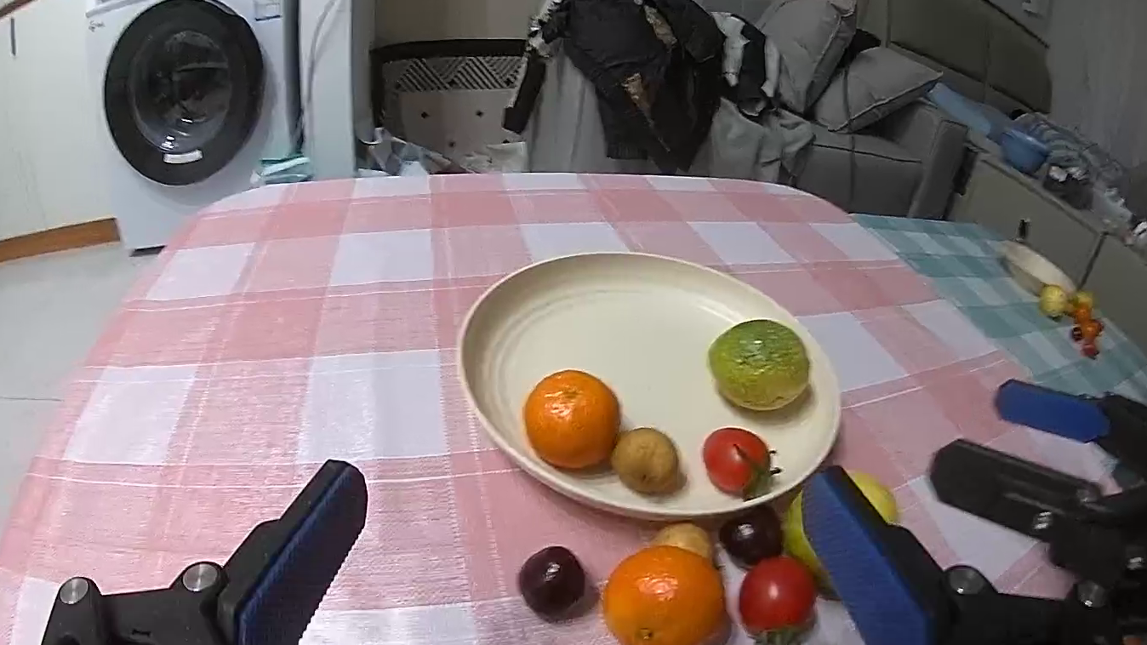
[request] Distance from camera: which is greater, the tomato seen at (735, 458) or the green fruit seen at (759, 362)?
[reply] The green fruit is the more distant one.
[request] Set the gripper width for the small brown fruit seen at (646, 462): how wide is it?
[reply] Maybe 28 mm.
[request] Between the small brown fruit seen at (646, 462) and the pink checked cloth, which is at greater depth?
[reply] the pink checked cloth
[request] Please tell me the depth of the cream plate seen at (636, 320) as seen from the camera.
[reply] Its depth is about 332 mm.
